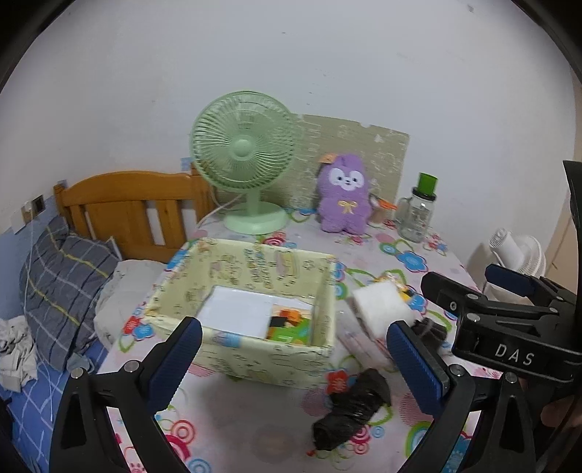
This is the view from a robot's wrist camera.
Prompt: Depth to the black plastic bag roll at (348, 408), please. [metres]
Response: approx. 0.168 metres

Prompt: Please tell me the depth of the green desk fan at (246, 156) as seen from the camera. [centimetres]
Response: approx. 37.9 centimetres

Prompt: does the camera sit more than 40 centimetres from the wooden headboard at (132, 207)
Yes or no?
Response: yes

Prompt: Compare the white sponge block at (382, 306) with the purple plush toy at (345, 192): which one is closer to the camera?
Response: the white sponge block

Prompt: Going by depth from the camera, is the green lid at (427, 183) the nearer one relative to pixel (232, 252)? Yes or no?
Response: no

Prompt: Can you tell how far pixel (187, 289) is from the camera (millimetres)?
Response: approx. 252 millimetres

